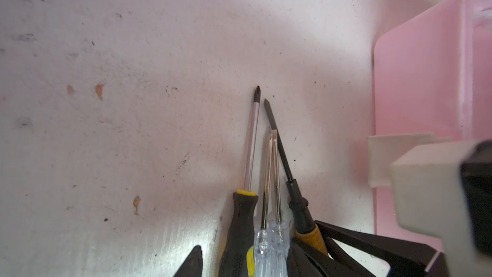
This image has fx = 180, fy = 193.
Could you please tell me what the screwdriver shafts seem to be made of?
The shafts seem to be made of metal.
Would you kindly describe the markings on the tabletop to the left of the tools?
Small brownish chips and dark scuffs
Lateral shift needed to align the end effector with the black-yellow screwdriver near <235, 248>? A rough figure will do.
Compared with the fingertips, the black-yellow screwdriver near <235, 248> sits off to the side by 4 mm left.
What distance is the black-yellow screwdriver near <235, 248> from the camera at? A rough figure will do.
The black-yellow screwdriver near <235, 248> has a depth from the camera of 121 mm.
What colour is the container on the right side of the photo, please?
The container is pink.
